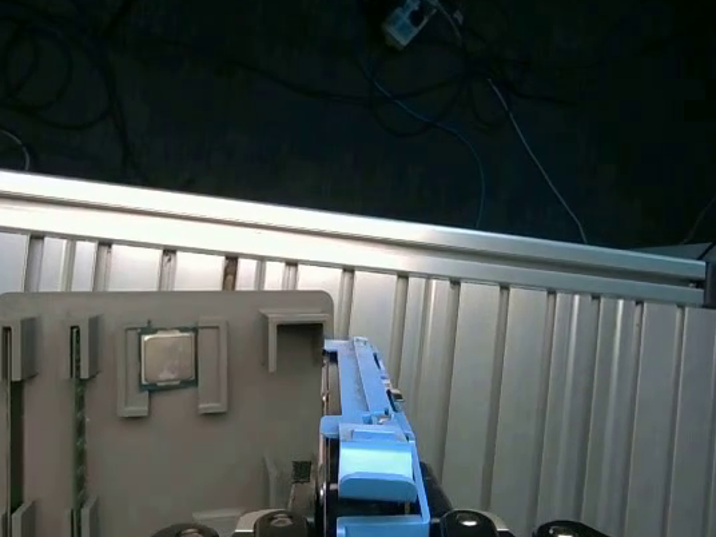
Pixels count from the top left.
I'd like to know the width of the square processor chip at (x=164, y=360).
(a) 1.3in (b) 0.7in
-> a
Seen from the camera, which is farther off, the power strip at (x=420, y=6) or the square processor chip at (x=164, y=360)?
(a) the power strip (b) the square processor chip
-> a
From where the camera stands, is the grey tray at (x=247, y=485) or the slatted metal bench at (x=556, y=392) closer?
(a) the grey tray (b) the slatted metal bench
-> a
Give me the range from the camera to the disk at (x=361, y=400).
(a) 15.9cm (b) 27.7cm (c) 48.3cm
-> a
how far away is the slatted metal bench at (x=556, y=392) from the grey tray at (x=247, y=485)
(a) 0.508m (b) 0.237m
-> b
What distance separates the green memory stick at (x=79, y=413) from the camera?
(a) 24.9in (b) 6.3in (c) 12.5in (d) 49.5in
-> c
